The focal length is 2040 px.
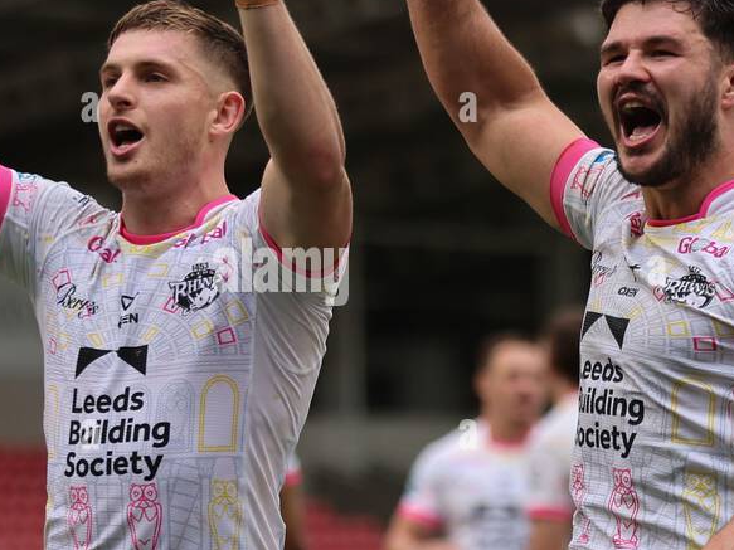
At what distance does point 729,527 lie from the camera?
11.6 ft

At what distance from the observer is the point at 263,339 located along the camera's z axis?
13.8 ft

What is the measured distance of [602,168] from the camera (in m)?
4.39

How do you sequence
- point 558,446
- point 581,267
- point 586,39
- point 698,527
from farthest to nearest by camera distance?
point 581,267
point 586,39
point 558,446
point 698,527

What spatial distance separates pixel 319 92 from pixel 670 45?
714 mm

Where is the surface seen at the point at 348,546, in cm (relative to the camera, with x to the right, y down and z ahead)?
(-25, 367, 2745)

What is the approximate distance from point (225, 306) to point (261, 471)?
348mm

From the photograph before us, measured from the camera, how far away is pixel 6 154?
2538cm

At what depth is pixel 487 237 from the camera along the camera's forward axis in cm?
3156

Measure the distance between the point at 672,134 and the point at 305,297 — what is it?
2.67ft

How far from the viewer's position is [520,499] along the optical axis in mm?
10922

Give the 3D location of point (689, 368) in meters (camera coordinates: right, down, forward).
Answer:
(0.62, 0.18, 3.97)

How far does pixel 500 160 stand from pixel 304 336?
0.68 metres

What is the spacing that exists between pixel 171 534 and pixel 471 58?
4.22ft

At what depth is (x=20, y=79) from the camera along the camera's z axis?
22.7 metres

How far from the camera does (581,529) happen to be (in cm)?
408

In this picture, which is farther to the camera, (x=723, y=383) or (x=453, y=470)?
(x=453, y=470)

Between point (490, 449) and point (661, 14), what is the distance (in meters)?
7.08

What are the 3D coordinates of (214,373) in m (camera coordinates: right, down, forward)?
(-0.31, 0.20, 4.18)

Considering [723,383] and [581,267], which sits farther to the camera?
[581,267]

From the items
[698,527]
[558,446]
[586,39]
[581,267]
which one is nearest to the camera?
[698,527]

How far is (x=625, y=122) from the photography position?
411 cm
